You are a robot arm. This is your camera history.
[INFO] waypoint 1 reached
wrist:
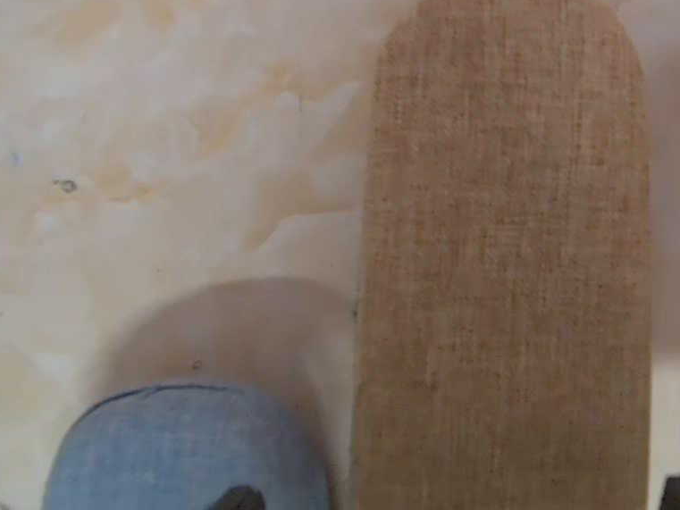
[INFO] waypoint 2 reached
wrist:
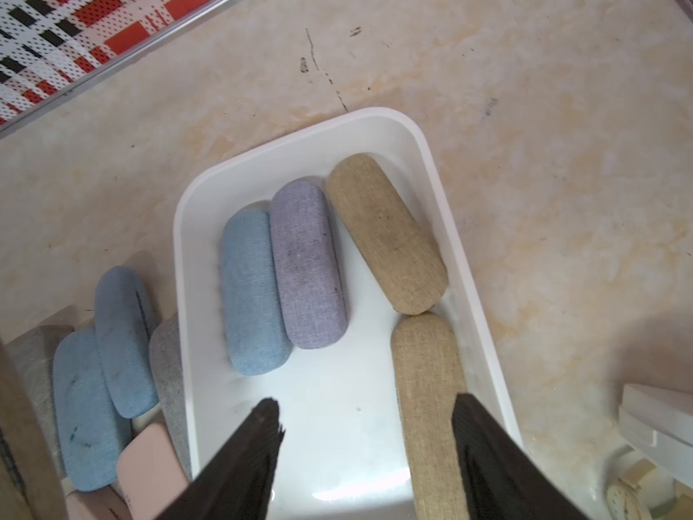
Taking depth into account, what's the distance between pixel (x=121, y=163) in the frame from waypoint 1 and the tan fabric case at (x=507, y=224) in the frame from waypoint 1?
9.7 centimetres.
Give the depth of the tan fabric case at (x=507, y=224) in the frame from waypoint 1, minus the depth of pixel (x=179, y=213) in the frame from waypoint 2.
-18.2 centimetres.
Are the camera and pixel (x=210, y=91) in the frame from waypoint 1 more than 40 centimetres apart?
No.
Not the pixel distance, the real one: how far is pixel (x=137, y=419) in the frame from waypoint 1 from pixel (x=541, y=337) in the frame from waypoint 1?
8.1 centimetres.
